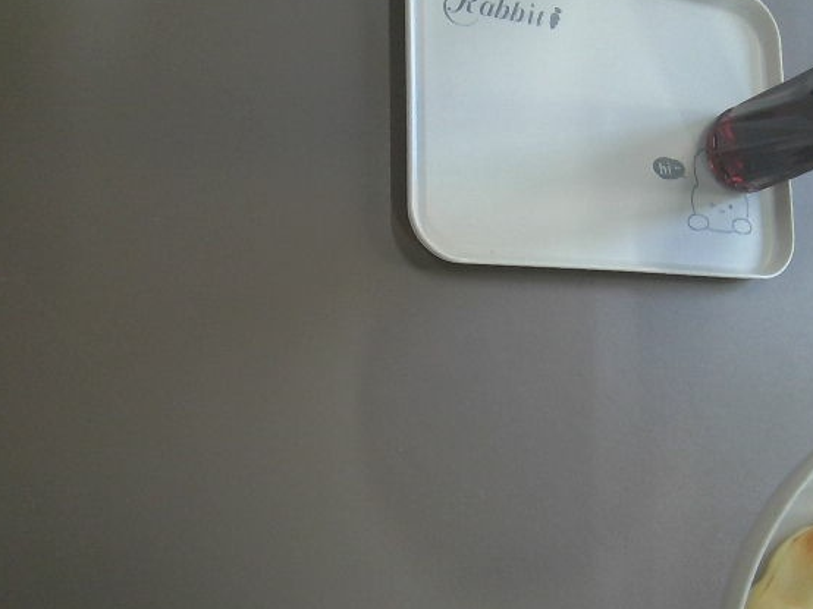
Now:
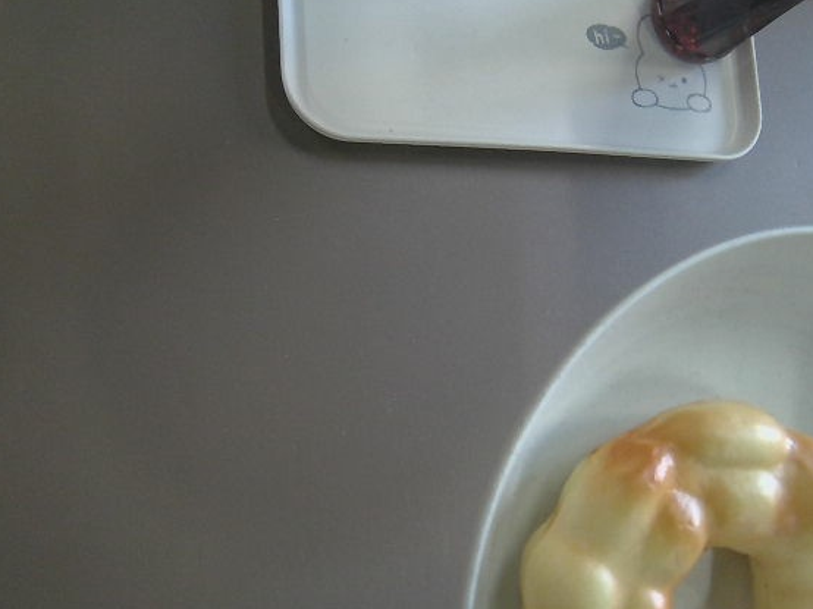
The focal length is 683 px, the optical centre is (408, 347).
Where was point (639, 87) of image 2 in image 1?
[694, 212]
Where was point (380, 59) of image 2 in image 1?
[485, 190]
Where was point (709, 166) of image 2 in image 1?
[747, 282]
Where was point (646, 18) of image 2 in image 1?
[701, 152]
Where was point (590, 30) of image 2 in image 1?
[656, 162]
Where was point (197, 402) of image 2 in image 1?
[332, 492]
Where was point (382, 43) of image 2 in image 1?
[487, 176]
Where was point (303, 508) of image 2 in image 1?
[414, 583]
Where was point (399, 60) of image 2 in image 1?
[501, 192]
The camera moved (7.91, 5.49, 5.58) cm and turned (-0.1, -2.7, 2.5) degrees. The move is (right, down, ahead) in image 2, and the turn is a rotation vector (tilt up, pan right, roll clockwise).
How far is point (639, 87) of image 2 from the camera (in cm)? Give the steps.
In image 1: (694, 212)
Lens distortion: small
With the camera's turn undone = (694, 212) rotated by (0.1, 2.7, -2.5) degrees = (726, 195)
Parallax in y = 195 - 87 = 108 px
Pixels from centre = 195 - 347 = -152 px
Depth = (focal length * move down - pixels from centre * move ahead) / parallax = (683 * 5.49 - (-152) * 5.58) / 108 = (3749.67 - (-848.16)) / 108 = 4597.83 / 108 = 42.6 cm
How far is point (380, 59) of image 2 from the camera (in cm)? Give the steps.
In image 1: (485, 190)
Lens distortion: small
With the camera's turn undone = (485, 190) rotated by (0.1, 2.7, -2.5) degrees = (511, 184)
Parallax in x = 511 - 380 = 131 px
Pixels from centre = 511 - 408 = 103 px
Depth = (focal length * move right - pixels from centre * move ahead) / parallax = (683 * 7.91 - 103 * 5.58) / 131 = (5402.53 - 574.74) / 131 = 4827.79 / 131 = 36.9 cm
